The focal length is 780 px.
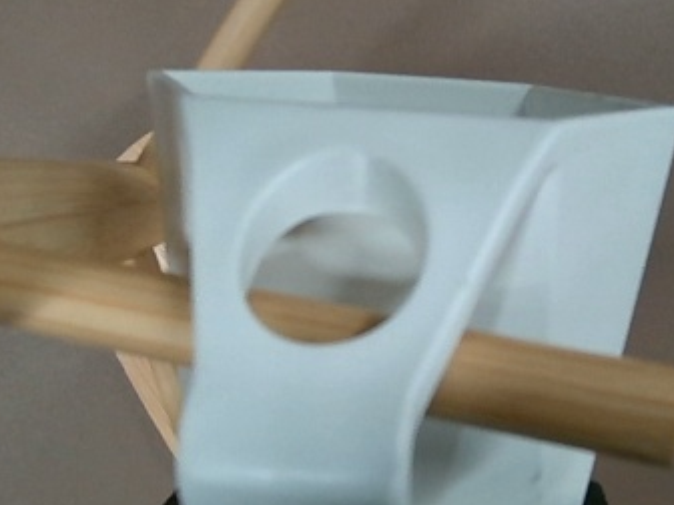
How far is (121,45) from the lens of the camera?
1.123ft

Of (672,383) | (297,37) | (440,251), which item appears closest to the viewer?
(672,383)

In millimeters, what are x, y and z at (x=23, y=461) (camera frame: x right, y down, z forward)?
(-137, 92, 361)

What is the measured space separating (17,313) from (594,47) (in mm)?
314

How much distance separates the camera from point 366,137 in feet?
0.318

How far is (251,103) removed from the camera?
0.099 m

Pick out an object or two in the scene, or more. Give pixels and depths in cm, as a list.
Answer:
- thin dowel peg (550, 385): 7.6 cm

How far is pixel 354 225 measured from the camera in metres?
0.102

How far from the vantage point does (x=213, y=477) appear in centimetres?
8.7

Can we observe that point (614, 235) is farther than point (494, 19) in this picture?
No

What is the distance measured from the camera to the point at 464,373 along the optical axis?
0.083 meters

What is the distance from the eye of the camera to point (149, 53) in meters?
0.343

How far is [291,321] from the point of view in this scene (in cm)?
9.2

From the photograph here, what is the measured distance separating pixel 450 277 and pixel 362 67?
27.0 centimetres

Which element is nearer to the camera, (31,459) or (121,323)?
(121,323)

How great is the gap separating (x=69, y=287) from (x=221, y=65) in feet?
0.351

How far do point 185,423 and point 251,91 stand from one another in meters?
0.097

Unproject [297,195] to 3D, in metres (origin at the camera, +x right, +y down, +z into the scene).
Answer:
(-0.005, -0.007, 0.099)
